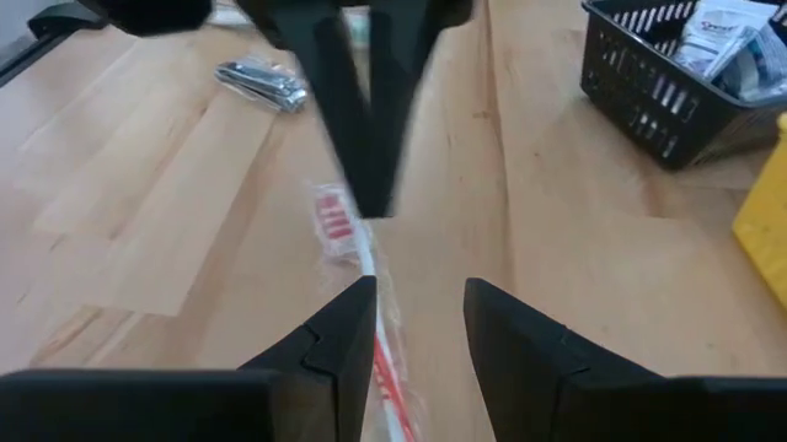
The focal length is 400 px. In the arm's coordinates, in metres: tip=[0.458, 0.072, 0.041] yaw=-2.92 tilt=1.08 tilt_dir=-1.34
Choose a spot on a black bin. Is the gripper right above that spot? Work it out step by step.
Black bin: at (690, 123)
Spot straight below the gripper: (419, 366)
Gap right in the picture ≈ 0.133 m
Gap up in the picture ≈ 0.105 m
Picture right, in the arm's axes = (cos(yaw), sin(yaw)) = (cos(-2.92), sin(-2.92)) = (-0.976, -0.220)
Picture up, in the arm's axes = (-sin(yaw), cos(yaw)) = (0.220, -0.976)
Move = gap right × picture right + gap up × picture up = 0.133 × (-0.976, -0.220) + 0.105 × (0.220, -0.976) = (-0.107, -0.132) m
New position = tip + move = (0.458, 0.072) + (-0.107, -0.132) = (0.351, -0.060) m
Distance to move = √((-0.107)² + (-0.132)²) = 0.170 m
Lined up (within 0.02 m)? 0.170 ≥ 0.02, so no
